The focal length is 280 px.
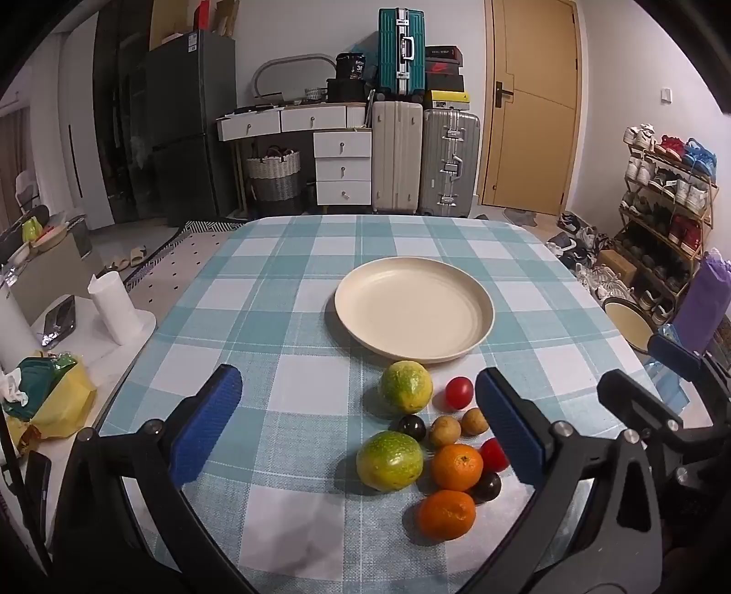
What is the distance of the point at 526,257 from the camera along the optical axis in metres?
0.484

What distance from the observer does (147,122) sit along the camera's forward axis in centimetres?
130.9

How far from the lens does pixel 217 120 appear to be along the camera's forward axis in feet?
4.535

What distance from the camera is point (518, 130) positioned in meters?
1.686

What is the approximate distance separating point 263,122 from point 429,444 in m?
1.718

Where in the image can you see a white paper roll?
(112,311)

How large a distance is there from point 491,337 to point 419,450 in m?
0.196

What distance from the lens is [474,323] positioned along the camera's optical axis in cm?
32.8

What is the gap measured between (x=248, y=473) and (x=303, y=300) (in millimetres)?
239

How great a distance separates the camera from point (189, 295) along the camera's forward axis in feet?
1.262

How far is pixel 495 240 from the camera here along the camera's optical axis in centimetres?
53.5

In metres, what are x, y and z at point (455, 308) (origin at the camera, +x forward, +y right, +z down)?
(0.354, 0.127, 0.029)

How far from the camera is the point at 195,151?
1452 millimetres

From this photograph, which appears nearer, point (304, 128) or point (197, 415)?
point (197, 415)

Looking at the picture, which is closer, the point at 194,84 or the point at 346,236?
the point at 346,236

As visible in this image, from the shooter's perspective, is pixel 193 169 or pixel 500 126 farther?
pixel 500 126

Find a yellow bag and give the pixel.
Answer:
(60, 402)

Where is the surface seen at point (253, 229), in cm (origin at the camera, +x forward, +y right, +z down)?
(57.9, -22.9, -12.5)

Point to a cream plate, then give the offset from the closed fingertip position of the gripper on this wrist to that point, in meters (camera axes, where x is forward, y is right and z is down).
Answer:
(480, 338), offset (0.158, 0.136, 0.024)

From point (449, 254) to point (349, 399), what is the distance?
0.333 metres
